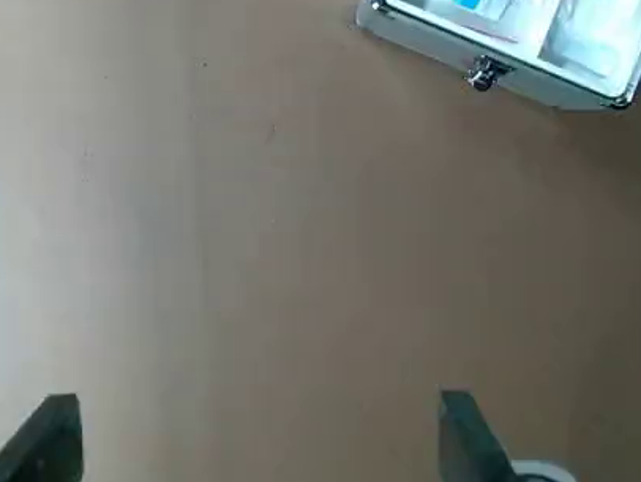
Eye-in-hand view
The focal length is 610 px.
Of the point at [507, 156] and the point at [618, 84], the point at [618, 84] is higher.
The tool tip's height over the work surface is fifty centimetres.
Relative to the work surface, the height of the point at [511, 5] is nine centimetres.
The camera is sixty-five centimetres above the work surface.
